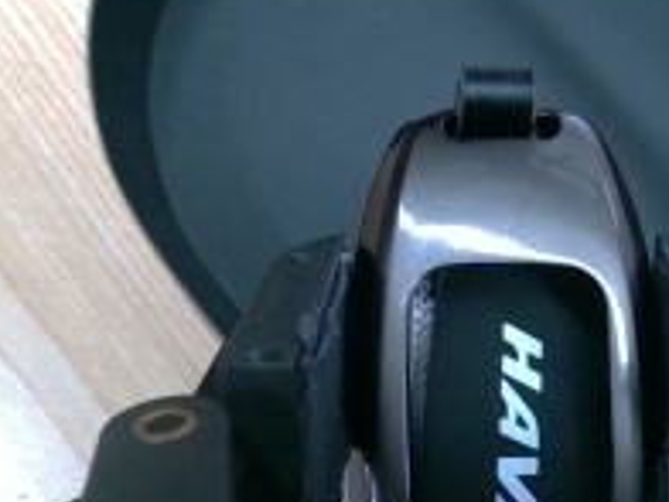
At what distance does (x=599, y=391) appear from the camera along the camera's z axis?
82 millimetres

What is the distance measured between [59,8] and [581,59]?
0.13m

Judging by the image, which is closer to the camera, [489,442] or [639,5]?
[489,442]

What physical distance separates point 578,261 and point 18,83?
15.6cm

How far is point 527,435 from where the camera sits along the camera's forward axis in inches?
3.25

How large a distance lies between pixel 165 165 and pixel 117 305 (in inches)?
1.35

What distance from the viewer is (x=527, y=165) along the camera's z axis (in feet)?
0.31

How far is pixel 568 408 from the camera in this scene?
0.08 metres

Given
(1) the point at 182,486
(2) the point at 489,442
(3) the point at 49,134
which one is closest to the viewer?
(1) the point at 182,486

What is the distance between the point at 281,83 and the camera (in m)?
0.18

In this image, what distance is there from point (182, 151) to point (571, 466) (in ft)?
0.42

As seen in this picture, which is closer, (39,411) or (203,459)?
(203,459)

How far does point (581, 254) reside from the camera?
8.6cm

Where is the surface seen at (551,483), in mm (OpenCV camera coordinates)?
(24, 26, 81)

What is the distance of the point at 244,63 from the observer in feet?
0.61

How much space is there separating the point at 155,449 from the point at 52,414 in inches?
4.70

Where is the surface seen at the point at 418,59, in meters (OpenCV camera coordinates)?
(0.021, -0.046, 0.177)

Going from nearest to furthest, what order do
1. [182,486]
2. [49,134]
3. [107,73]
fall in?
[182,486], [107,73], [49,134]

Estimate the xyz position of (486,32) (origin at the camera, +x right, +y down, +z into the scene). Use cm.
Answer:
(3.7, -5.3, 17.6)

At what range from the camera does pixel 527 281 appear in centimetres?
8.6

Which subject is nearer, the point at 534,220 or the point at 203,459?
the point at 203,459

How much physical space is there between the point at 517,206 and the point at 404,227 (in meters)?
0.01

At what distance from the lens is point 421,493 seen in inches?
3.29
